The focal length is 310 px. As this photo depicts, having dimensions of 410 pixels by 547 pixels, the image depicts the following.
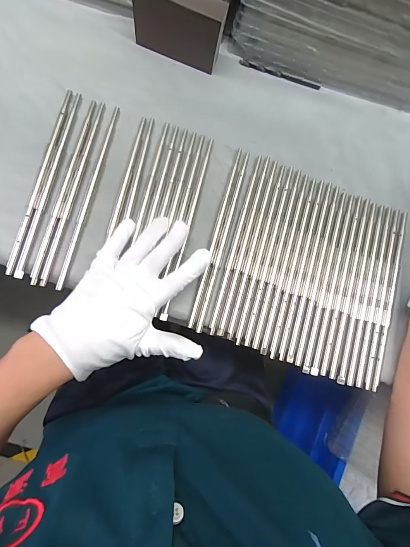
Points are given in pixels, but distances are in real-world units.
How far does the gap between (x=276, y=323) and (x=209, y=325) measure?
0.242 feet

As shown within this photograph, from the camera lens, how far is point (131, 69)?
1.195 feet

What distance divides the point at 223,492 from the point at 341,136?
0.398 metres

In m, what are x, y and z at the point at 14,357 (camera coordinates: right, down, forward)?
(-0.152, 0.067, 0.248)

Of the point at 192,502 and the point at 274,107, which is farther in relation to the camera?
the point at 274,107

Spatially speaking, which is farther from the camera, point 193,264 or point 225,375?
point 225,375

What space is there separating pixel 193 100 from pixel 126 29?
4.73 inches

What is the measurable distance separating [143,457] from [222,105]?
36.8 cm

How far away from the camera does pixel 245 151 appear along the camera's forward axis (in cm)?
36.5

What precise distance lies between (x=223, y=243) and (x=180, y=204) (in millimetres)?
65

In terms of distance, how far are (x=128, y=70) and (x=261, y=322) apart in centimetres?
32.9

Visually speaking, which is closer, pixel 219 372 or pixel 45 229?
pixel 45 229

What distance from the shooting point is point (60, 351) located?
9.69 inches

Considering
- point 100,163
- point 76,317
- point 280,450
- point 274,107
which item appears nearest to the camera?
point 280,450

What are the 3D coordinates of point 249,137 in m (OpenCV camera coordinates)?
(0.053, -0.162, 0.369)

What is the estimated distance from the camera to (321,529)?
0.638 feet

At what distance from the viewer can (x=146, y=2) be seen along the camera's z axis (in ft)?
1.061

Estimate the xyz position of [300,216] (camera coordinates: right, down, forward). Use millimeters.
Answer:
(111, -66, 359)

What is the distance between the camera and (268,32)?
1.155 feet

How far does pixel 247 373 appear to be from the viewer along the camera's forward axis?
46.5cm

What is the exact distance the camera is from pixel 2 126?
1.110 feet

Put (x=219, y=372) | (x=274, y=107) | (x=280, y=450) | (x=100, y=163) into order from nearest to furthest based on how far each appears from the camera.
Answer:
(x=280, y=450) → (x=100, y=163) → (x=274, y=107) → (x=219, y=372)

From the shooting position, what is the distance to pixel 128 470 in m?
0.200
